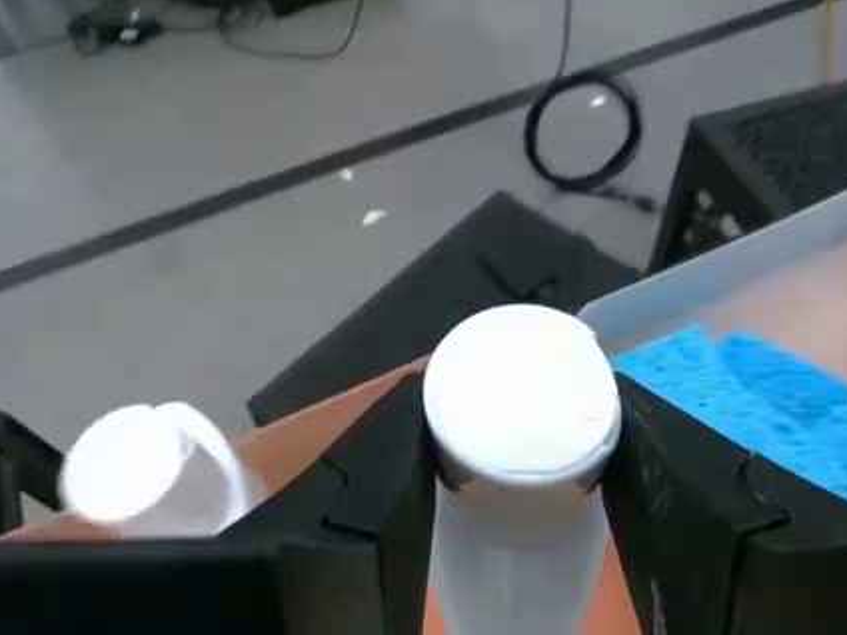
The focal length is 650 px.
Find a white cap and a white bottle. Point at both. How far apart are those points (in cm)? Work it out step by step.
White cap: pixel (520, 384), depth ≈ 9.2 cm
White bottle: pixel (156, 482), depth ≈ 13.5 cm
Gap across the image ≈ 7.7 cm
Depth gap = 13.5 - 9.2 = 4.3 cm
Distance = sqrt(gap across the image^2 + depth gap^2) = sqrt(7.7^2 + 4.3^2) = 8.8 cm
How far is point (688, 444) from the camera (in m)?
0.08
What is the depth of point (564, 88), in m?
1.54
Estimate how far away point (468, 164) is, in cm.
167.5
